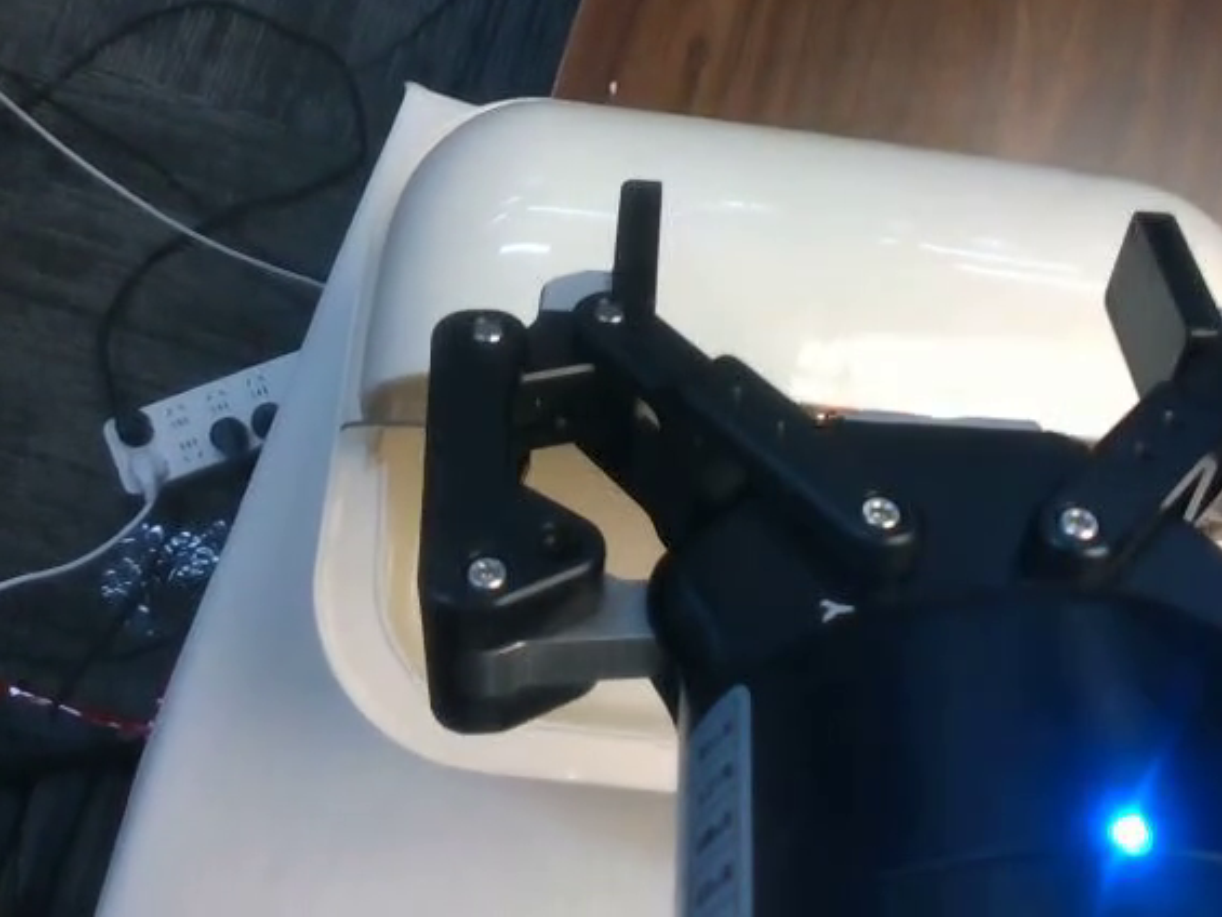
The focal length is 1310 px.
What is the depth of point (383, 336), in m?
0.409
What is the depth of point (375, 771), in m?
0.610
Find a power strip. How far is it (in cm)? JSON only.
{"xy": [206, 429], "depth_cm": 141.0}
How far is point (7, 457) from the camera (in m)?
1.429
